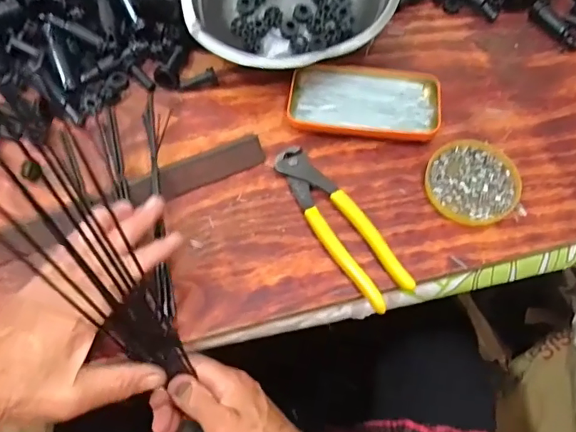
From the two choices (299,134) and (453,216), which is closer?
(453,216)

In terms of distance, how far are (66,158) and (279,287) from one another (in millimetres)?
224

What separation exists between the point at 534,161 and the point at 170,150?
345mm

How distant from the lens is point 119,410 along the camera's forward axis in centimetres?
60.8

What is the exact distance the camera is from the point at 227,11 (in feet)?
1.738

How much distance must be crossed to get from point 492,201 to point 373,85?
6.48 inches

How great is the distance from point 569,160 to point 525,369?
0.520 meters

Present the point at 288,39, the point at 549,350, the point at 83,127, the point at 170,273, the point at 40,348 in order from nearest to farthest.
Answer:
the point at 40,348 → the point at 170,273 → the point at 83,127 → the point at 288,39 → the point at 549,350

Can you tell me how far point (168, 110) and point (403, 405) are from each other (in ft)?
1.398

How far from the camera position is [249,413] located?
15.98 inches

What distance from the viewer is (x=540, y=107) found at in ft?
1.645

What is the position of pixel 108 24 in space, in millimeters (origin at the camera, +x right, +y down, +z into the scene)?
(-177, -189, 506)

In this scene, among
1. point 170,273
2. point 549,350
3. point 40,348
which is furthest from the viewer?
point 549,350

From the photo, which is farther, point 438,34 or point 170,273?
point 438,34

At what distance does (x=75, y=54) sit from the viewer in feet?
1.687

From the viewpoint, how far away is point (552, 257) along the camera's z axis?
45.0 centimetres

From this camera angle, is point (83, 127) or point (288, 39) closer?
point (83, 127)

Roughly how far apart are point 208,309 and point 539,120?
1.210ft

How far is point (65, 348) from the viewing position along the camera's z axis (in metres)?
0.335

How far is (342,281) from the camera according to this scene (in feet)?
1.336

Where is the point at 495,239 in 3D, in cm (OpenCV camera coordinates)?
(18.0, 2.0, 42.8)

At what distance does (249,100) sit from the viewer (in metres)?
0.506

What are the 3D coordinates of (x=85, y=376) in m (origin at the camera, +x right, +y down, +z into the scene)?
(-0.131, 0.104, 0.335)
